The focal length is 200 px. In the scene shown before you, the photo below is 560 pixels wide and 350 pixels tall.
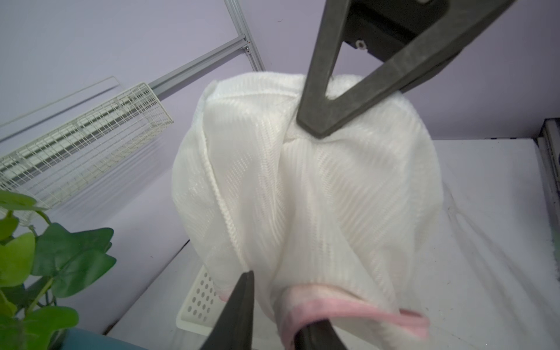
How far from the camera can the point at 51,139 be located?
0.38 m

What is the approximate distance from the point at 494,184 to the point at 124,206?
803 mm

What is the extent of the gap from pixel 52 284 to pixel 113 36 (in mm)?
493

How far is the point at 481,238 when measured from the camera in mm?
321

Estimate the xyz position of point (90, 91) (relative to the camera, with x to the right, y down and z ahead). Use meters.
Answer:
(-0.397, -0.163, 0.422)

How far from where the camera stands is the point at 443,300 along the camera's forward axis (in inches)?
11.22

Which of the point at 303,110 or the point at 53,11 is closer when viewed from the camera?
the point at 303,110

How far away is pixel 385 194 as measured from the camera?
8.1 cm

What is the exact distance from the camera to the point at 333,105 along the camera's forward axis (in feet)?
0.29

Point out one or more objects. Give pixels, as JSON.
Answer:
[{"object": "pink hem", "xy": [348, 305]}]

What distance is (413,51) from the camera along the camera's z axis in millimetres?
75

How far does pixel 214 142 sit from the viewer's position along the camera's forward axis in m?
0.11

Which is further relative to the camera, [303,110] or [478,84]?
[478,84]

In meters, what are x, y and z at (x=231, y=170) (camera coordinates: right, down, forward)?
(-0.023, -0.001, 0.105)

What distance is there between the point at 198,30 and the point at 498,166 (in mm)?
792

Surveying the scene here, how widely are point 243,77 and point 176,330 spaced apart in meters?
0.51

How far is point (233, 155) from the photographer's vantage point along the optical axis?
0.338 ft

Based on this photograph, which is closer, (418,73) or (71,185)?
(418,73)
